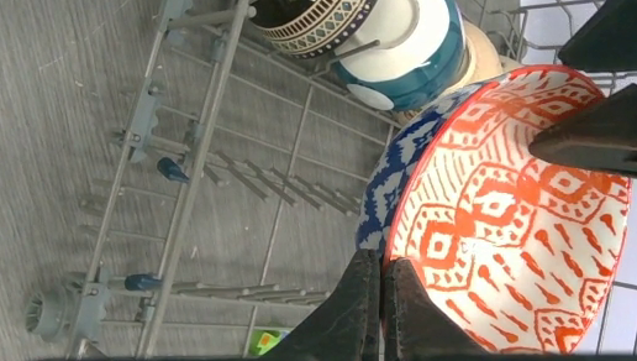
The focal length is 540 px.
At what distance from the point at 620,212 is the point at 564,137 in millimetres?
44

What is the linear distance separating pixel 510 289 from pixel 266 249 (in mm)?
308

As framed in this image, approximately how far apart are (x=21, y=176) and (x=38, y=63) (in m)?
0.071

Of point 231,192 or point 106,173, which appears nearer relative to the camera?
point 106,173

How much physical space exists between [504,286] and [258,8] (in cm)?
23.9

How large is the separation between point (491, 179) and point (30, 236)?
301 millimetres

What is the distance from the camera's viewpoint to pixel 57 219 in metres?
0.376

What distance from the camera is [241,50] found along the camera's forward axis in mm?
448

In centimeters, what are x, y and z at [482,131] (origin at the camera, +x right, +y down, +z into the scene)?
(5.9, -1.8, 18.6)

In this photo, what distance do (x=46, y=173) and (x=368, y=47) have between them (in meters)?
0.232

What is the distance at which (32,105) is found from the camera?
359 millimetres

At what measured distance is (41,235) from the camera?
37.0 centimetres

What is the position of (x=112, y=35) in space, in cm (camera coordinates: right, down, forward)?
(-13.6, -9.7, 38.3)

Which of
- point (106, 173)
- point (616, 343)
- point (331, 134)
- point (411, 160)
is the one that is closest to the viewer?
point (411, 160)

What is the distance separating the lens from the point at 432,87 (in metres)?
0.415

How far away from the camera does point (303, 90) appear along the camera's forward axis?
1.611 ft

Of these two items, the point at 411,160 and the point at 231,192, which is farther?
the point at 231,192

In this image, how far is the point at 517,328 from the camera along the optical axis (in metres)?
0.203

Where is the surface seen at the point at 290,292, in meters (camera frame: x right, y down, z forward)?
(-0.025, 0.106, 0.510)

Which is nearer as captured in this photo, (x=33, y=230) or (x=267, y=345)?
(x=33, y=230)

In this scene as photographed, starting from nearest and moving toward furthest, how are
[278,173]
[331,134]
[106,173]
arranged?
[106,173] < [278,173] < [331,134]

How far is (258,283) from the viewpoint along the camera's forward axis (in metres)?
0.490

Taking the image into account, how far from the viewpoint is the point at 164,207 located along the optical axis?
42.2cm
